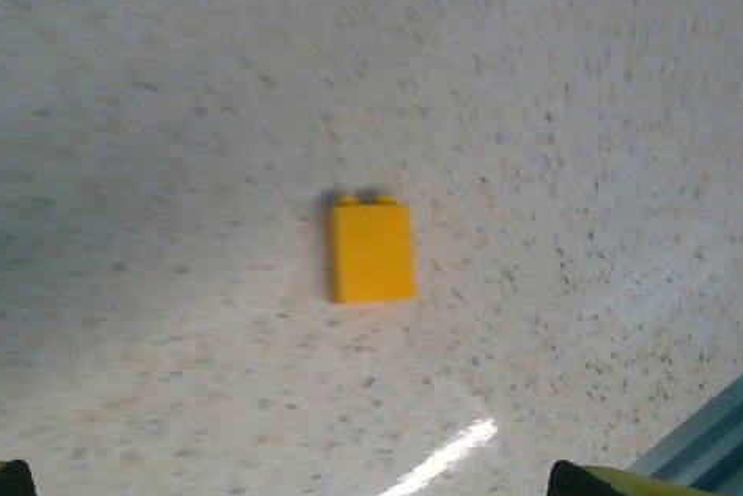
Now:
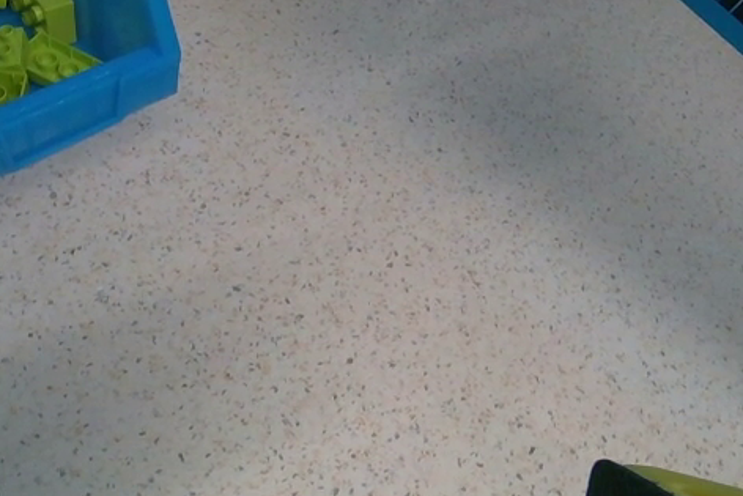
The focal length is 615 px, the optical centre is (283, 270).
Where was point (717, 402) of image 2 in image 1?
[646, 302]
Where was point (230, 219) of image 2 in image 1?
out of view
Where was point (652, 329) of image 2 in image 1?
[585, 200]
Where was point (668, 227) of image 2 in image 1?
[655, 33]
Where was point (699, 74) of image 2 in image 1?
out of view
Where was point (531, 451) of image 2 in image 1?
[367, 384]
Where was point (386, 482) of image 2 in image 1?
[153, 437]
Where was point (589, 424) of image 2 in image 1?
[459, 342]
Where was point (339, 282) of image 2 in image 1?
[112, 143]
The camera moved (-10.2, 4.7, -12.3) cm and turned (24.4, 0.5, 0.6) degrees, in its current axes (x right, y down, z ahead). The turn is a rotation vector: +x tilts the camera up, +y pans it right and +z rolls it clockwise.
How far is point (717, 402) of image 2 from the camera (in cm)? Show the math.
Same point in image 1: (646, 302)
Lens distortion: small
Corrected for the turn = (646, 302) rotated by (-24.4, -0.5, -0.6) degrees = (684, 583)
Shift in y = 583 - 402 = 181 px
Pixels from centre = 583 - 270 = 313 px
Depth = (focal length × move down - pixels from centre × move ahead) / shift = (615 × 4.7 - 313 × (-12.3)) / 181 = (2890.5 - (-3849.9)) / 181 = 6740.4 / 181 = 37.2 cm
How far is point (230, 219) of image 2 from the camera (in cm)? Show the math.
Same point in image 1: out of view, so can't triangulate
Depth by eye ≈ 36.7 cm
